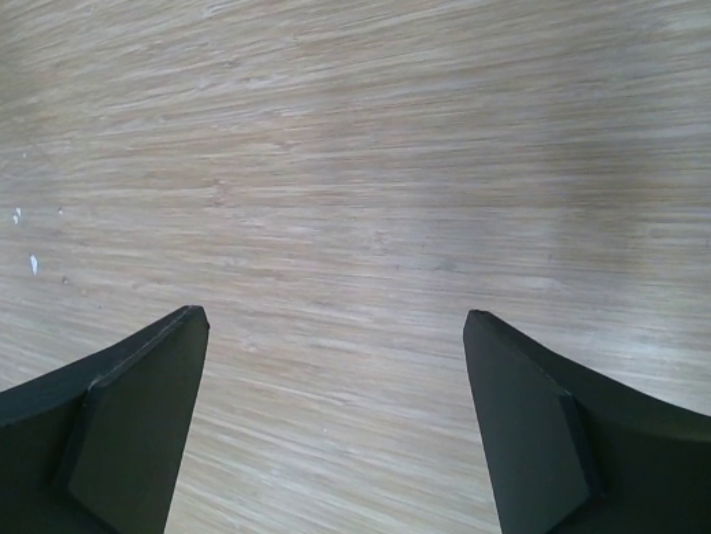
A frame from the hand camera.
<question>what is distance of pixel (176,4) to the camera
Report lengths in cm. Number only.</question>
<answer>28.7</answer>
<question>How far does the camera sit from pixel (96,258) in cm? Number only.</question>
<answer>38.3</answer>
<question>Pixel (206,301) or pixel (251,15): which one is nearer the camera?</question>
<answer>pixel (251,15)</answer>
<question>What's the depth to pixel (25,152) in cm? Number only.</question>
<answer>40.6</answer>
